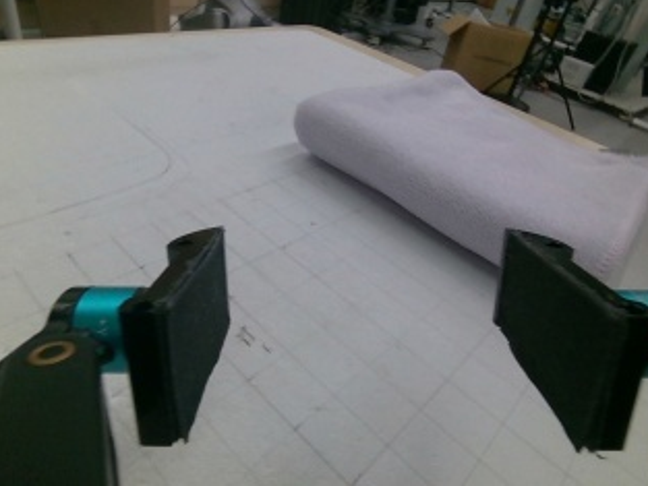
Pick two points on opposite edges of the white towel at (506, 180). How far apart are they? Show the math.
Real size ≈ 18.6 cm
Opposite edges: (307, 101), (634, 232)
Size in the image = √((634 - 307)² + (232 - 101)²) = 352 px
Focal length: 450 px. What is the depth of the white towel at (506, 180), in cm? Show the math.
Distance = focal length · real size / size in the image = 450 · 18.6 / 352 = 23.8 cm
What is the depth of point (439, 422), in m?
0.158
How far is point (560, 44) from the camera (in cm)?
287.2
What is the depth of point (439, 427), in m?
0.157
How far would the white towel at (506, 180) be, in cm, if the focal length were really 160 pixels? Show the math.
Distance = focal length · real size / size in the image = 160 · 18.6 / 352 = 8.5 cm
